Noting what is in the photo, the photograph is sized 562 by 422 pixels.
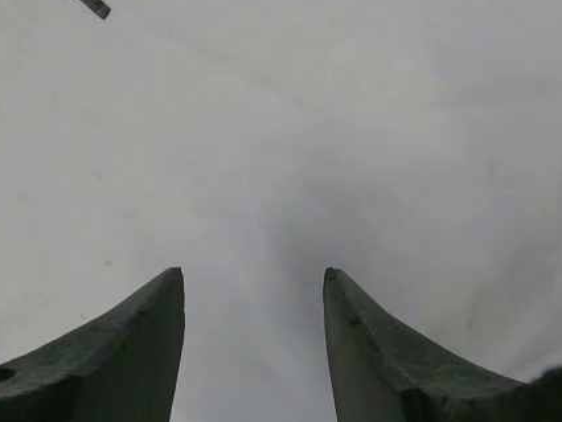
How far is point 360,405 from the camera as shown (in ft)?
0.28

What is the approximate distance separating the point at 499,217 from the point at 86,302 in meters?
0.18

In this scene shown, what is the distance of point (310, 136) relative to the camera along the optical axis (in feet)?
0.70

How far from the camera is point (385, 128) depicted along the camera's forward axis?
21.5 centimetres

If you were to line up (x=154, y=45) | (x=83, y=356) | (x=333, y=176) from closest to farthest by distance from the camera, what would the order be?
1. (x=83, y=356)
2. (x=154, y=45)
3. (x=333, y=176)

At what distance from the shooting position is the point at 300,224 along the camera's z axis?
22.3 cm

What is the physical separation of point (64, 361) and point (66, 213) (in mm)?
143

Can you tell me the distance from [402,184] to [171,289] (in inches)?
4.99

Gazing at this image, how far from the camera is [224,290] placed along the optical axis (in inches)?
9.01

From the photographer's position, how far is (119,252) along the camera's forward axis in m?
0.22

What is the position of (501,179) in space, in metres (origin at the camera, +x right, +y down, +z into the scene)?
(0.095, -0.014, 0.226)

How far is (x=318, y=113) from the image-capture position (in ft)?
0.69

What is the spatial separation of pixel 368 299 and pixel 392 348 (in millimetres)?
29

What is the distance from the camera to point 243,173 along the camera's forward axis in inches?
8.46

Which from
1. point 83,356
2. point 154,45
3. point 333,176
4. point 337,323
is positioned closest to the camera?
point 83,356

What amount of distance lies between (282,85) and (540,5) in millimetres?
107

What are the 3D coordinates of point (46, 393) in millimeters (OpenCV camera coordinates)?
(-29, 23, 63)

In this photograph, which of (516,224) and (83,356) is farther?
(516,224)

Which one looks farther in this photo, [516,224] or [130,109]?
[516,224]

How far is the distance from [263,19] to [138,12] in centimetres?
4.7

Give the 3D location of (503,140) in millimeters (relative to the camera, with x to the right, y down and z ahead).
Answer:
(94, -30, 221)

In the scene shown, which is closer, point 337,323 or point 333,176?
point 337,323

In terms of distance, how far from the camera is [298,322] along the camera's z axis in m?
0.24
